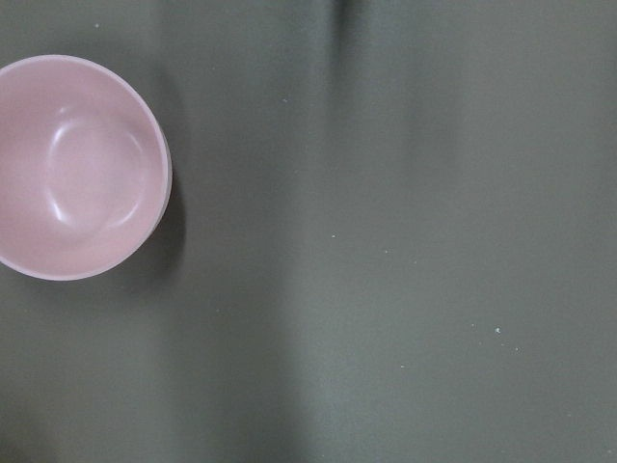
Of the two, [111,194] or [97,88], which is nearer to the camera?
[97,88]

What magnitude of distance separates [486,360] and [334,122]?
0.666ft

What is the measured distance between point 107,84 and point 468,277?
27.7 centimetres

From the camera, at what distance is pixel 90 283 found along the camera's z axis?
13.00 inches

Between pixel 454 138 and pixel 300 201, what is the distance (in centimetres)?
11.7

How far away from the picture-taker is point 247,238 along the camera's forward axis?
12.70 inches

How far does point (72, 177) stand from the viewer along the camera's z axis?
325mm

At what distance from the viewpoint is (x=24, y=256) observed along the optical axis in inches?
11.48

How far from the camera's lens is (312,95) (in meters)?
0.314

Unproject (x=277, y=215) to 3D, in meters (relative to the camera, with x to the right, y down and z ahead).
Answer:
(-0.023, -0.010, 0.321)

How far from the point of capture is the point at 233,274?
1.065 ft

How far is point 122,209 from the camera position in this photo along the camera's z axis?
0.324m

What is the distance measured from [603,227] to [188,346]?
1.019ft

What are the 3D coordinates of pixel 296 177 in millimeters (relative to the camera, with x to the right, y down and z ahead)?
(-9, -37, 319)

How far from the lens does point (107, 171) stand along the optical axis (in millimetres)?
323

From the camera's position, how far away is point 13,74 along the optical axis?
0.275 meters

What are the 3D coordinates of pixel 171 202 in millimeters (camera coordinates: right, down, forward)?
(-101, -20, 324)

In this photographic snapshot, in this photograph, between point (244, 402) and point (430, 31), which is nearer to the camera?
point (430, 31)

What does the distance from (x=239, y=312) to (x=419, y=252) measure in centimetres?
13.8

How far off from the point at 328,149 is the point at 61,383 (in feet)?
0.866

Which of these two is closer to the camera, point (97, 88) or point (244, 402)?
point (97, 88)
